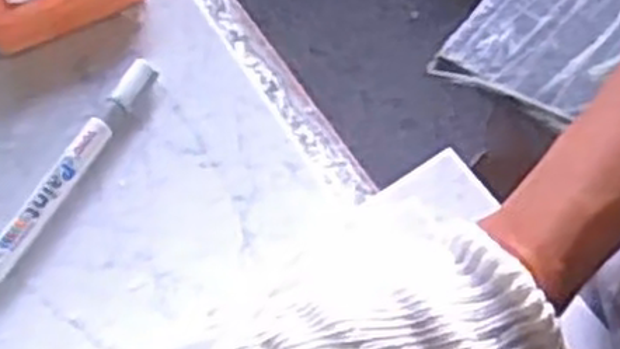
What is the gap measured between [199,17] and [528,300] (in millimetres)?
290

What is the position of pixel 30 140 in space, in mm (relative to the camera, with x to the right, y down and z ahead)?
(-156, -19, 526)

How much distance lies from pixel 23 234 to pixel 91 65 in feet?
0.374

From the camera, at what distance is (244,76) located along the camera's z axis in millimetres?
549

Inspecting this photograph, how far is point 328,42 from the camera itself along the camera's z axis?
1.493 m

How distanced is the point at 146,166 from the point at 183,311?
85mm

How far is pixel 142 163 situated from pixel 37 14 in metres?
0.104

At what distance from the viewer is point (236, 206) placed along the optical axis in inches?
20.15

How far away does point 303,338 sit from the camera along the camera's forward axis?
336 millimetres

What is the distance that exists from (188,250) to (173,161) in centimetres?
5.2

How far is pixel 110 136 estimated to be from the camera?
1.700ft

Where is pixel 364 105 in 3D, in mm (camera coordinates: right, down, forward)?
(78, -102, 1448)

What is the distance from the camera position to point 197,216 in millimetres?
511

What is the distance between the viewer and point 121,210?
0.509 metres

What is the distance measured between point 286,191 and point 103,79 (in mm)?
124

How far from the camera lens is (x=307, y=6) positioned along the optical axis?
152.8 cm

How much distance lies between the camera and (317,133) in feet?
1.784

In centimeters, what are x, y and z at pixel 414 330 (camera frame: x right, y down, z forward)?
(3.6, 5.4, 34.1)
